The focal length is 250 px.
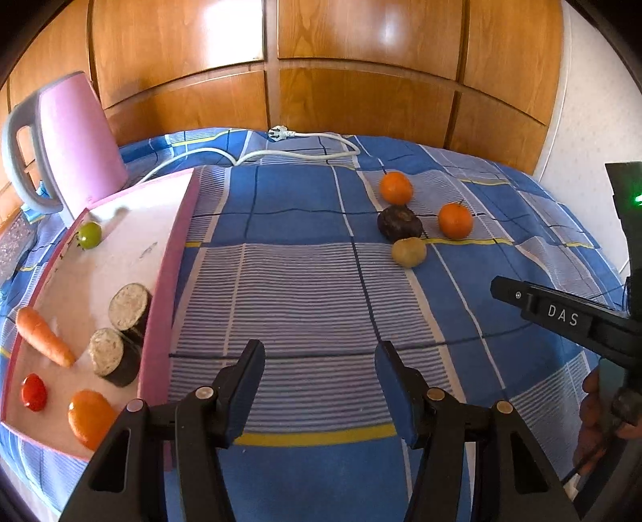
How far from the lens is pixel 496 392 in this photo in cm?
11.3

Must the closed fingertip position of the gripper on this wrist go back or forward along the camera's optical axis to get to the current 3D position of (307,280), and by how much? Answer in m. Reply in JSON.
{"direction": "forward", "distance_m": 0.046}

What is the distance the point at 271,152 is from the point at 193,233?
0.143m

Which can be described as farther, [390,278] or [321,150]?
[321,150]

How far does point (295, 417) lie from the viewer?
11.0 cm

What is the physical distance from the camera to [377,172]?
11.90 inches

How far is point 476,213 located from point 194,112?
493mm

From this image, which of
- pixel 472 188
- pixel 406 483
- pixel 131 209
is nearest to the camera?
pixel 406 483

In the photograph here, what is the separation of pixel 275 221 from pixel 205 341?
129mm

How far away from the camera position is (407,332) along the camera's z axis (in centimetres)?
14.7

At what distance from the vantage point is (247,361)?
9.3cm

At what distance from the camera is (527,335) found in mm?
139

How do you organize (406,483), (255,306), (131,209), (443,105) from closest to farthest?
1. (406,483)
2. (255,306)
3. (131,209)
4. (443,105)

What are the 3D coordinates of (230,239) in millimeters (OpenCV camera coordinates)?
(-77, -35, 203)

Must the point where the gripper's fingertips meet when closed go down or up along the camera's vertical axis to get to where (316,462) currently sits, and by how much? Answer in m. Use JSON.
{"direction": "down", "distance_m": 0.053}

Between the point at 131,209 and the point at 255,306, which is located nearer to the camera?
the point at 255,306

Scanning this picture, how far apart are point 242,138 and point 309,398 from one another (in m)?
0.404

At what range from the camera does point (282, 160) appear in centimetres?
28.7

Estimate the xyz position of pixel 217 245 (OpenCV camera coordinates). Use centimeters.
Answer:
(-8.7, -2.9, 19.8)

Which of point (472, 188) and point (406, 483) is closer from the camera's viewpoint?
point (406, 483)

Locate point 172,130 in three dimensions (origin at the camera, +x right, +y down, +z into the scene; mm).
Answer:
(-284, -290, 351)

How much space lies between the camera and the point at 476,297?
0.552 feet

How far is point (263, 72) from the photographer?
31.1cm

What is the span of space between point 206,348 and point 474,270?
220 millimetres

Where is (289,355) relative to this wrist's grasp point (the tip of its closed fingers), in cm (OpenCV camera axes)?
(-1.7, 0.8, 0.4)

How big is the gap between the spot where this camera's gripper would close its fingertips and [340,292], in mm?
49

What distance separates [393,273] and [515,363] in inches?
4.70
